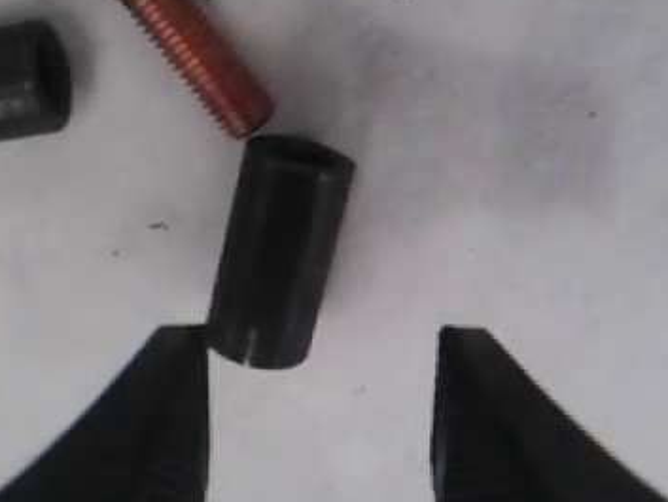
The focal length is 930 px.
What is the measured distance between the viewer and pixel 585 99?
0.481ft

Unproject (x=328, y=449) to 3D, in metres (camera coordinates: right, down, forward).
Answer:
(-0.001, 0.035, 0.169)

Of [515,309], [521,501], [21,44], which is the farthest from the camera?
[515,309]

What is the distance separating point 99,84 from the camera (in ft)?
0.489

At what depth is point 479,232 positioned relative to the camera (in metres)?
0.155

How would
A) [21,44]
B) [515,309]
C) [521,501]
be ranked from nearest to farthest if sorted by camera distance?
[521,501] → [21,44] → [515,309]

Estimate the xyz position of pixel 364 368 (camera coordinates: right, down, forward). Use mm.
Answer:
(5, 20, 164)

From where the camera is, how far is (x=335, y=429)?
16.8cm

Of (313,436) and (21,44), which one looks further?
(313,436)

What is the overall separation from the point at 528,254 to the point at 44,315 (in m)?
0.083

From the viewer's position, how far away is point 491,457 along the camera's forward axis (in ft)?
0.303

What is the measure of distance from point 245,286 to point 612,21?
0.228 feet

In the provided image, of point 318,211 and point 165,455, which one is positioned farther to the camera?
point 318,211

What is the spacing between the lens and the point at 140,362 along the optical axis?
0.343ft

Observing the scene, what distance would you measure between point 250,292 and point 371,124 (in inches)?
1.31

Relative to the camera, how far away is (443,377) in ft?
0.364

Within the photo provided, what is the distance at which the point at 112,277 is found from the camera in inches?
6.30

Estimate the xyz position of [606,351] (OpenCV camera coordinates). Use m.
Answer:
(0.045, 0.016, 0.161)

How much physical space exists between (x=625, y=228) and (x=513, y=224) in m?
0.018

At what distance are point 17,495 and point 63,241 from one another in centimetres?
8.4

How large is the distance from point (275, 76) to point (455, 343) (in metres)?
0.058

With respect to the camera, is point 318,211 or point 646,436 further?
point 646,436

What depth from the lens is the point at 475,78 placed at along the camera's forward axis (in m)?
0.146
